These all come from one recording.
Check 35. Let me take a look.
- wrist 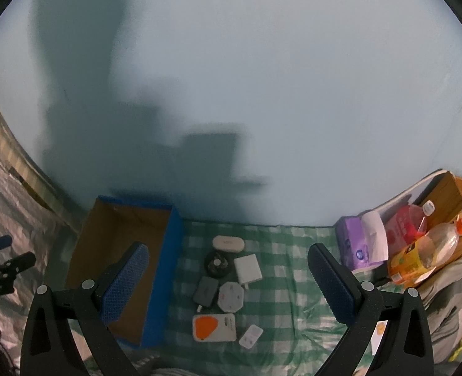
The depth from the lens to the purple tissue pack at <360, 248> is 14 in.
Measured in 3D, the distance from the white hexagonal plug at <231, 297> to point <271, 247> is 6 in.
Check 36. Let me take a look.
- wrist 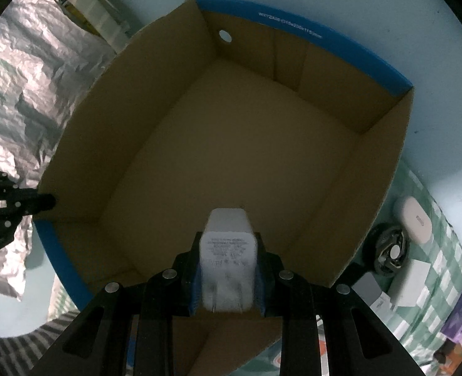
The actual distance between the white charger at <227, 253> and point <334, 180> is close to 6 in.
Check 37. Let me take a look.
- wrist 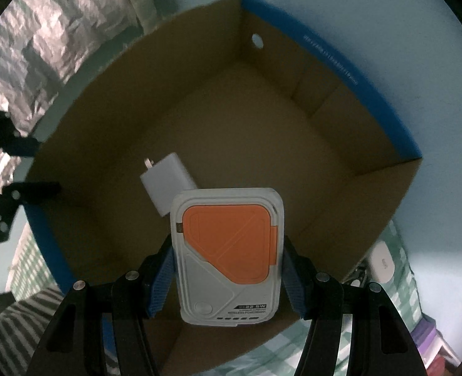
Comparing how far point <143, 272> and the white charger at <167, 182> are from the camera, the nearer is point <143, 272>.
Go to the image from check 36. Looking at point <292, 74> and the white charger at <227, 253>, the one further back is point <292, 74>.
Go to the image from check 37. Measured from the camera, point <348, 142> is 7 in away.
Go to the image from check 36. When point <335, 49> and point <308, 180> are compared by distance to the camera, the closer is point <335, 49>.
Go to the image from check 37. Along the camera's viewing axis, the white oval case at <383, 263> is 7 in out.
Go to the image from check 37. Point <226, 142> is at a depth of 8 in.
